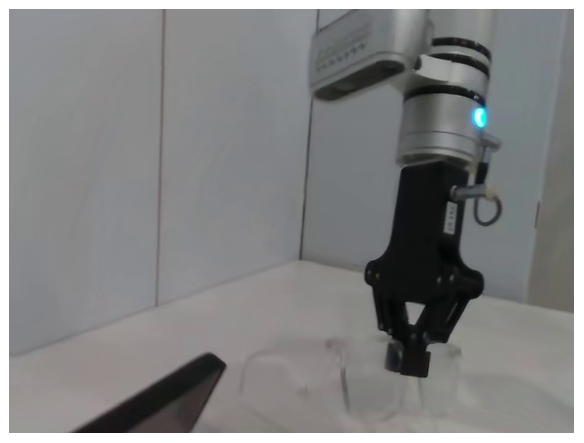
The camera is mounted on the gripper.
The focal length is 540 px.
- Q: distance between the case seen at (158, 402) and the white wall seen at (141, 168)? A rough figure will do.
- approx 37 cm
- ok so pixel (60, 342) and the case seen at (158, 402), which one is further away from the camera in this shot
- That would be pixel (60, 342).
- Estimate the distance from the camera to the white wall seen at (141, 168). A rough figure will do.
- 62 cm.
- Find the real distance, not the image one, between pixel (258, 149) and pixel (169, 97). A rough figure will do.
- Best guess: 22 cm.
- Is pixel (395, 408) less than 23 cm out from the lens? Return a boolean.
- False
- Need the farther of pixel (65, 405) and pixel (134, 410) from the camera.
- That would be pixel (65, 405).
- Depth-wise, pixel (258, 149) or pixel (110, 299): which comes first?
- Pixel (110, 299).
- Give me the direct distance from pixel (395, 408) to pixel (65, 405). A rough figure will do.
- Roughly 27 cm in a straight line.
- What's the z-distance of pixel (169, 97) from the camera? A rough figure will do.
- Pixel (169, 97) sits about 64 cm away.
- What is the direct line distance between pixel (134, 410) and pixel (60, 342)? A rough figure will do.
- They're about 31 cm apart.
